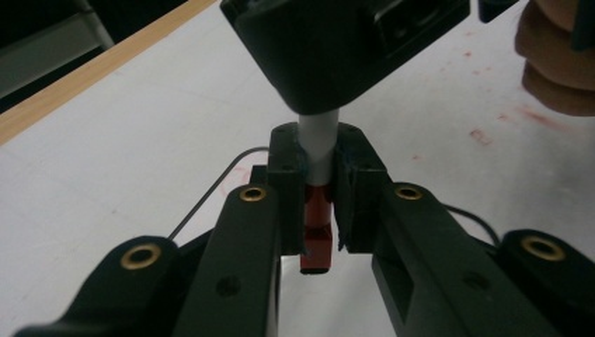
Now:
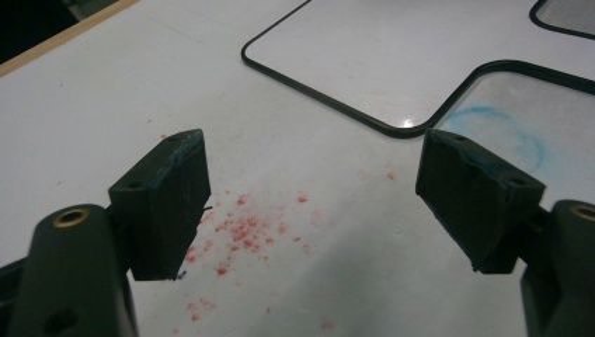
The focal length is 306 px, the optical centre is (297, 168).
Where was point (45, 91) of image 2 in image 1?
out of view
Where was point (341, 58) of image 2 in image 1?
out of view
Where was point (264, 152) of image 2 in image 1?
out of view
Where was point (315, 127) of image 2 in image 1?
out of view
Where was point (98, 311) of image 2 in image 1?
on the gripper
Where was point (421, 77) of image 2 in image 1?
out of view
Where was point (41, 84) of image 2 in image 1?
out of view
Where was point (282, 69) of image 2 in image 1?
out of view
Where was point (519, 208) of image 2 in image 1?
on the gripper
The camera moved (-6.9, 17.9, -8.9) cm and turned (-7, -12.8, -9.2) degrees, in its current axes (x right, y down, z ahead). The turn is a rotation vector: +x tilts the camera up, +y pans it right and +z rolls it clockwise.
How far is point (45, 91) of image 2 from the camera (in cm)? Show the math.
Same point in image 1: out of view, so can't triangulate
Depth: about 26.9 cm
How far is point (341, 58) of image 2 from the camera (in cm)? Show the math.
Same point in image 1: out of view, so can't triangulate
Depth: about 21.0 cm
